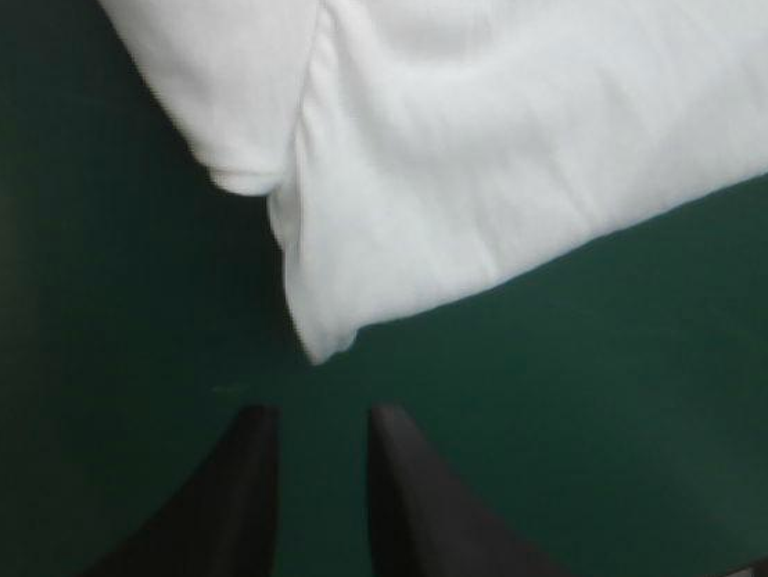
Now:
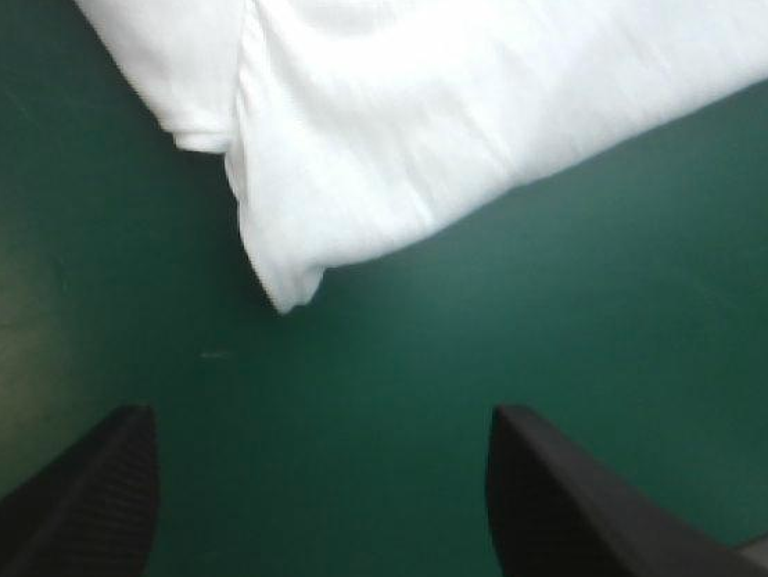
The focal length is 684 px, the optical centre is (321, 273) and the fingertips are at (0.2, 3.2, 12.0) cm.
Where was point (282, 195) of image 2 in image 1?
[340, 253]
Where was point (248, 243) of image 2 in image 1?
[295, 304]
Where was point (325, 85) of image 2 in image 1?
[401, 123]
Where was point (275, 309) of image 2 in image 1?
[308, 361]
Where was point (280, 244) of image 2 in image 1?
[331, 307]
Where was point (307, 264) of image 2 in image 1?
[356, 323]
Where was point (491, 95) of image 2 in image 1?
[586, 141]
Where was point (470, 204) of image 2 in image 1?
[541, 258]
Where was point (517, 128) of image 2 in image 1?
[609, 180]
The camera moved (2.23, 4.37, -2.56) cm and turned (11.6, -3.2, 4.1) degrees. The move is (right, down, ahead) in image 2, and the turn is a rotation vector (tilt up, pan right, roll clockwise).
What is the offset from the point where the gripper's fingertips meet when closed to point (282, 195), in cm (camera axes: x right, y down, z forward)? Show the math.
Same point in image 1: (340, 253)
Lens distortion: small
Without the rotation = (340, 253) rotated by (-11.6, 3.2, -4.1) degrees = (383, 390)
Disparity in y = 390 − 195 = 195 px
Pixels from centre = 390 − 273 = 117 px
Depth = (focal length × move down − pixels from centre × move ahead) / disparity = (684 × 4.37 − 117 × (-2.56)) / 195 = (2989.08 − (-299.52)) / 195 = 3288.6 / 195 = 16.9 cm
Right of the camera = (x − centre x) × depth / focal length = (282 − 321) × 16.9 / 684 = -1.0 cm
Down from the camera = (y − centre y) × depth / focal length = (195 − 273) × 16.9 / 684 = -1.9 cm
From the fingertips = (right, down, depth) − fingertips = (-1.0, -1.9, 16.9) − (0.2, 3.2, 12.0) = (-1.2, -5.1, 4.9) cm
Would closing now pinch that exact spot? no
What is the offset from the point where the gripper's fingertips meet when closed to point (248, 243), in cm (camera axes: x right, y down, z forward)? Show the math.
Same point in image 1: (295, 304)
Lens distortion: small
Without the rotation = (295, 304) rotated by (-11.6, 3.2, -4.1) degrees = (341, 446)
Disparity in y = 446 − 243 = 203 px
Pixels from centre = 446 − 273 = 173 px
Depth = (focal length × move down − pixels from centre × move ahead) / disparity = (684 × 4.37 − 173 × (-2.56)) / 203 = (2989.08 − (-442.88)) / 203 = 3431.96 / 203 = 16.9 cm
Right of the camera = (x − centre x) × depth / focal length = (248 − 321) × 16.9 / 684 = -1.8 cm
Down from the camera = (y − centre y) × depth / focal length = (243 − 273) × 16.9 / 684 = -0.7 cm
From the fingertips = (right, down, depth) − fingertips = (-1.8, -0.7, 16.9) − (0.2, 3.2, 12.0) = (-2.0, -3.9, 4.9) cm
Would closing now pinch that exact spot? no
